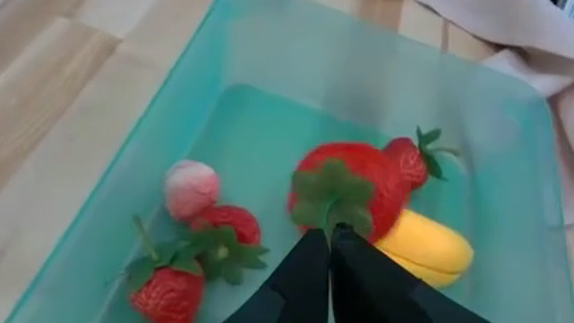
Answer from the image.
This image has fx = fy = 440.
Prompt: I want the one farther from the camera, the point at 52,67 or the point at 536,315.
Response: The point at 52,67

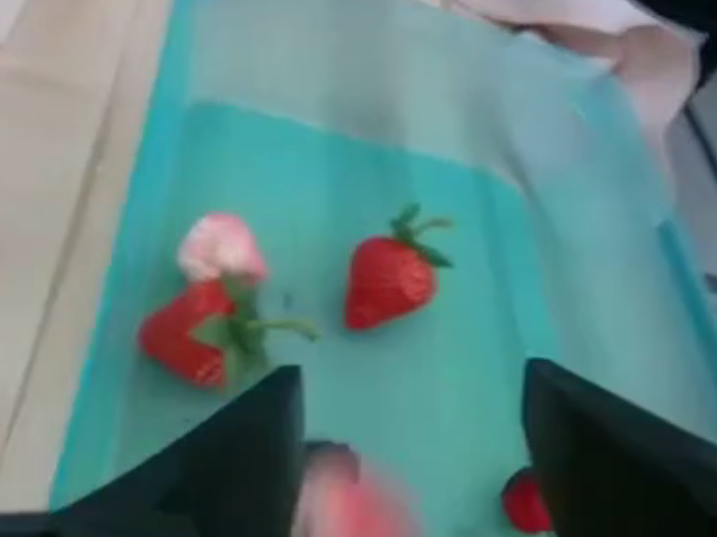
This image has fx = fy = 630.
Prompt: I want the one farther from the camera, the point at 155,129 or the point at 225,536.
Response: The point at 155,129

